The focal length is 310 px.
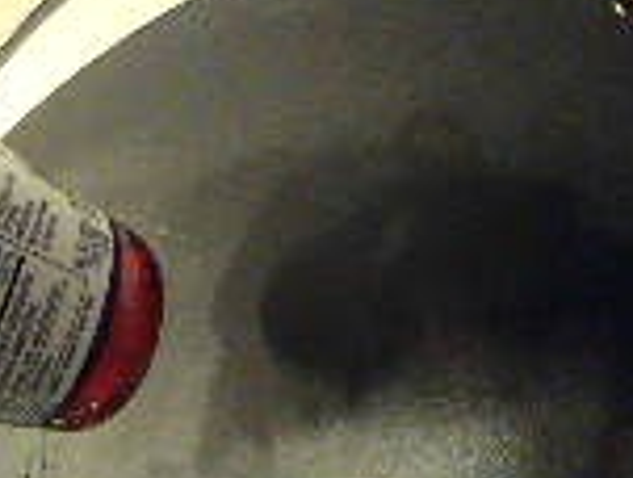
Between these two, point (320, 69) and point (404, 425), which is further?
point (320, 69)

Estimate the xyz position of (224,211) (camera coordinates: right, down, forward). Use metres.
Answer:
(-0.060, -0.019, 0.206)

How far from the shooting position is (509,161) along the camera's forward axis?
6.72 inches

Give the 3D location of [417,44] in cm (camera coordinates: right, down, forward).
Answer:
(8.5, -15.0, 23.0)

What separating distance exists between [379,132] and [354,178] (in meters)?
0.037

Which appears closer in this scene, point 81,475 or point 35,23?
point 81,475

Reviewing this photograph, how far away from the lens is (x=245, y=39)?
0.301 m

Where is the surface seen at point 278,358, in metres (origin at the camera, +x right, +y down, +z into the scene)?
(-0.017, 0.060, 0.155)

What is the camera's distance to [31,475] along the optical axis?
0.472ft

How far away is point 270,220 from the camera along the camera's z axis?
193 mm

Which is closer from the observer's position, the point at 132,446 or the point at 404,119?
the point at 132,446

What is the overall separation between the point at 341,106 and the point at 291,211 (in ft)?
0.285

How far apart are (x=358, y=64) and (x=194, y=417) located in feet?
0.866

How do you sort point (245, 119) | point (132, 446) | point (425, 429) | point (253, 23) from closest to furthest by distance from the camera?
point (425, 429)
point (132, 446)
point (245, 119)
point (253, 23)

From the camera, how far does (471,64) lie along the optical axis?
207mm

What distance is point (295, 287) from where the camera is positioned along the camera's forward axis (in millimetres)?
170

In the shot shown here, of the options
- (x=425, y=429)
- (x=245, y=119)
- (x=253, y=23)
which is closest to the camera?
(x=425, y=429)

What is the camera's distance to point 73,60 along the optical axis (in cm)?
48.0

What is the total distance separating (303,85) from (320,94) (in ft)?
0.063

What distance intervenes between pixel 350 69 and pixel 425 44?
0.064 meters

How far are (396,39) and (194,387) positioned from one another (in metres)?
0.287

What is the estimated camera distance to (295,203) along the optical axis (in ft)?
0.637

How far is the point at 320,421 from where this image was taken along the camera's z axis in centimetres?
13.7
